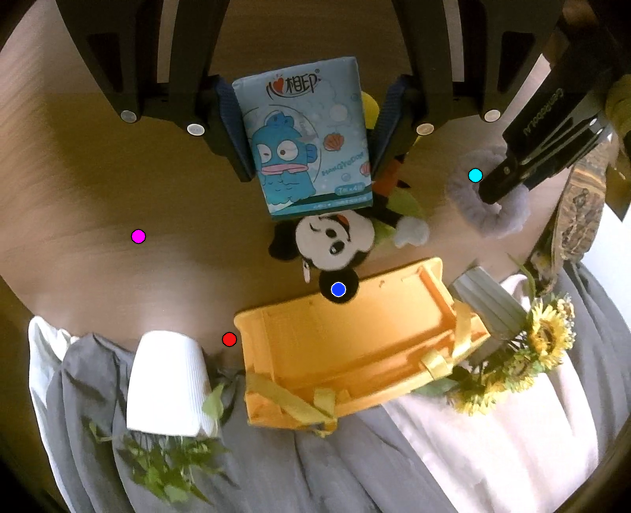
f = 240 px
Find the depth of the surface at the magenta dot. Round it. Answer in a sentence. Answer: It's roughly 7in from the lens.
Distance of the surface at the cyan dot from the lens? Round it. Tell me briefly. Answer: Roughly 6in from the viewpoint.
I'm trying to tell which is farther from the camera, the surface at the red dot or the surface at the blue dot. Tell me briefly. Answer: The surface at the red dot.
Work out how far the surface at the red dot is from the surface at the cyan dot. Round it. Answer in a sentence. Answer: I'd say 15in.
